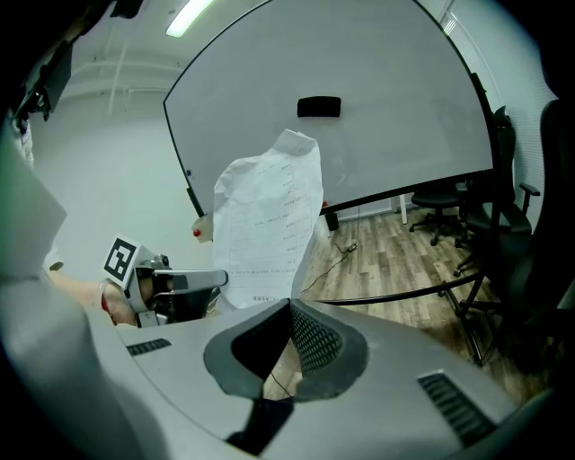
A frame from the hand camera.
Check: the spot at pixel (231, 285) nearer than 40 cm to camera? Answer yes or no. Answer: Yes.
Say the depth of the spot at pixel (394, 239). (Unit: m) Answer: About 1.409 m.
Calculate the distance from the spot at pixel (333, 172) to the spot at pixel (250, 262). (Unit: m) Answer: About 0.332 m.
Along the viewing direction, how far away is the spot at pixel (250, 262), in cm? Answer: About 17.2 cm.
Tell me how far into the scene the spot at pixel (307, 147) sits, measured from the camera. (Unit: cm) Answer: About 17.5 cm.
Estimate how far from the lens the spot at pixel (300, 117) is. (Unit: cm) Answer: About 31.7 cm.
